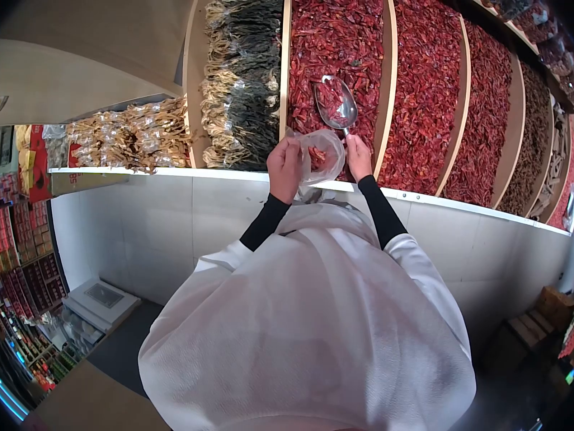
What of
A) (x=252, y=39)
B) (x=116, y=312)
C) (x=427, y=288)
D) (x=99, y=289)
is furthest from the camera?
(x=99, y=289)

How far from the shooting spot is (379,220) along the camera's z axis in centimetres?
46.9

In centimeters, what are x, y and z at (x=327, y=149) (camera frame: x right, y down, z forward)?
(10.1, -16.2, 52.4)

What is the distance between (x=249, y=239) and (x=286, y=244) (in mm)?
81

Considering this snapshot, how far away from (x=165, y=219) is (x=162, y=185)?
29.1 cm

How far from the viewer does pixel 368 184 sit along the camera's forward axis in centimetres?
50.1

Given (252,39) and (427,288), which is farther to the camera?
(252,39)

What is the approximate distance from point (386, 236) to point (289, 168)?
0.27 m

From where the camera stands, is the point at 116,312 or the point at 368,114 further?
the point at 116,312

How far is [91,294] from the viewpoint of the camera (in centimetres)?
178.6

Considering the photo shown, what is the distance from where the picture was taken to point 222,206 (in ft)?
5.41

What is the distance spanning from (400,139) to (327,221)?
306mm

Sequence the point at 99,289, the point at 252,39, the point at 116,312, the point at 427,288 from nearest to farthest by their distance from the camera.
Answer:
the point at 427,288 < the point at 252,39 < the point at 116,312 < the point at 99,289

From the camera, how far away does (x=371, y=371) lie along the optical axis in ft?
0.52

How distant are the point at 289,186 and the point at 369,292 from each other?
211 mm

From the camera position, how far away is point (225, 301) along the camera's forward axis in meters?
0.27

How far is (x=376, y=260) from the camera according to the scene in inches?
15.02

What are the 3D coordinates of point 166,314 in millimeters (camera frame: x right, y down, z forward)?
(-163, 135, 247)

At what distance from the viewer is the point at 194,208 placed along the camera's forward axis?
160.4cm

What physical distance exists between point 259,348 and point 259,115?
567 millimetres

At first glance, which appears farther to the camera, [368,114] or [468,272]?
[468,272]

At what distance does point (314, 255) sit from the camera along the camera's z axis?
339 mm

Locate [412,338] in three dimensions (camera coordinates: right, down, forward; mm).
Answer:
(152, 148, 204)
